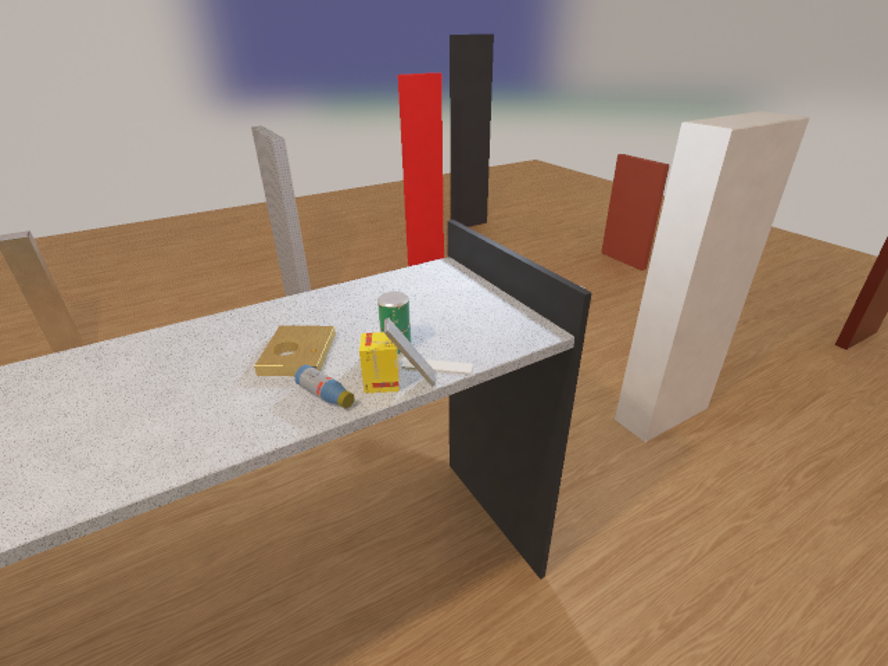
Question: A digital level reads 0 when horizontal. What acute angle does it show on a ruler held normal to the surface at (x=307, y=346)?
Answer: 89 degrees

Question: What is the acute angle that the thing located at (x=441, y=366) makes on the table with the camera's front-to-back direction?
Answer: 80 degrees

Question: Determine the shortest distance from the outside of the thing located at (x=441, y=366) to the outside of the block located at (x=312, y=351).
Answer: 17cm

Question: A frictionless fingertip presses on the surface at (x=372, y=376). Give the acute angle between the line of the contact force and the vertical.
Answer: 90 degrees

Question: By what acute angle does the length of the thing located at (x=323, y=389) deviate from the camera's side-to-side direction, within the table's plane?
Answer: 38 degrees

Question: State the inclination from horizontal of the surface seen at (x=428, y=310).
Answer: 0 degrees

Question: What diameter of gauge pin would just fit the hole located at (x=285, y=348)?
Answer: 5cm

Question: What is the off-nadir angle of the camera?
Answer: 58 degrees

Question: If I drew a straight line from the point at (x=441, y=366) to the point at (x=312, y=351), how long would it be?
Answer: 27cm

